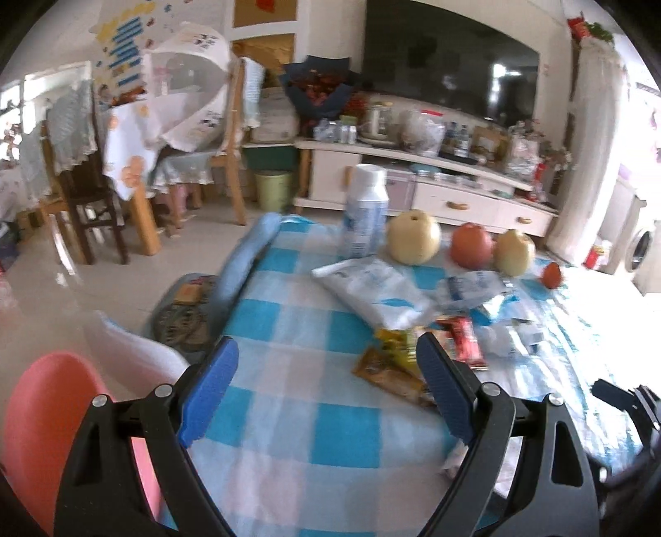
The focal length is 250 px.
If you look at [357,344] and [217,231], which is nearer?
[357,344]

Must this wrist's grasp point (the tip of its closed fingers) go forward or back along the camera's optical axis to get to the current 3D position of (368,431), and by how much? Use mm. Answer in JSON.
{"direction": "forward", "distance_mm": 45}

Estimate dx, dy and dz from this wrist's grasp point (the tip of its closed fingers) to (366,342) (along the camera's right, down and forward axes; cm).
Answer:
(4.1, 4.0, 12.0)

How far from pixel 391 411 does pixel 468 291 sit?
170 millimetres

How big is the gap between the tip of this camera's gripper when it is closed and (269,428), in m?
0.112

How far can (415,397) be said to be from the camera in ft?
0.635

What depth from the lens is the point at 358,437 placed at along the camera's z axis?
0.558 ft

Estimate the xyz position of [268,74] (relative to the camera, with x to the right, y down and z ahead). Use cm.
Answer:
(-34.9, -116.6, 115.3)

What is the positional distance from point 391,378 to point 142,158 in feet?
3.919

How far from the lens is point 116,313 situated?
767 millimetres

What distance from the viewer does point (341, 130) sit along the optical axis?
1.106 m

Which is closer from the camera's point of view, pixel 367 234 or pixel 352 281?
pixel 352 281

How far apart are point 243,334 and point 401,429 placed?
179 mm

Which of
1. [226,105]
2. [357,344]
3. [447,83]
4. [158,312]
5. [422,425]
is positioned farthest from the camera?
[447,83]

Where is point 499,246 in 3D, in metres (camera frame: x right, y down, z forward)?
(0.291, -0.039, 0.354)

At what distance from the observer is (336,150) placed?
1173 millimetres

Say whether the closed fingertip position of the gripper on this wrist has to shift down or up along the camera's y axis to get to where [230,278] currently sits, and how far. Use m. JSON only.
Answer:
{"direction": "up", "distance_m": 0.024}

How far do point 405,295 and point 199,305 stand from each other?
0.444 m

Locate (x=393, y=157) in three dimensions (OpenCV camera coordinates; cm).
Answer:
(33.8, -56.7, 115.6)

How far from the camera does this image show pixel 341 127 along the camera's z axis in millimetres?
1098

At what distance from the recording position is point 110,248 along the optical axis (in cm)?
108.7

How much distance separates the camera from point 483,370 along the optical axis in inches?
8.64

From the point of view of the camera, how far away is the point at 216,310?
11.67 inches

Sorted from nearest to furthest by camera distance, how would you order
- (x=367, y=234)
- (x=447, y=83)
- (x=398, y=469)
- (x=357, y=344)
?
(x=398, y=469)
(x=357, y=344)
(x=367, y=234)
(x=447, y=83)

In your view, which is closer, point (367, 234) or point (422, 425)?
point (422, 425)

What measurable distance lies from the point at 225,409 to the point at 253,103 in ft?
4.335

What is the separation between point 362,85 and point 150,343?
4.988 feet
